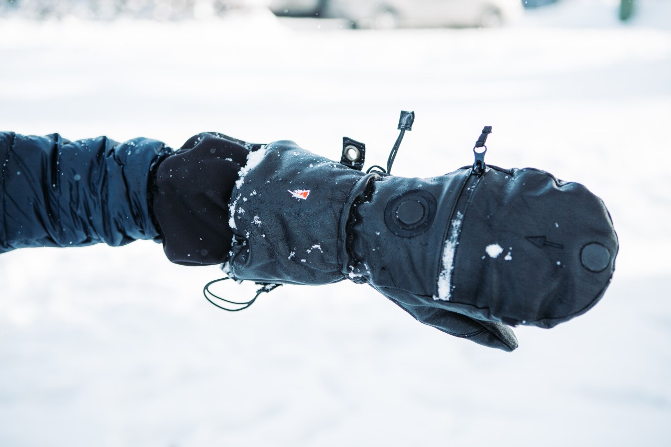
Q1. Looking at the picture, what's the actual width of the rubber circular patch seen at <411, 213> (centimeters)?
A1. Around 4.4 cm, I'd say.

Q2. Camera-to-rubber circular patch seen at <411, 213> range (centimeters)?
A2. 46.4 cm from the camera.

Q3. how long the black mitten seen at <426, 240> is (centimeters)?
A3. close to 30.3 cm

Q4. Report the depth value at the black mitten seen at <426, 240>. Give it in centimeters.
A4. Depth: 45.4 cm.

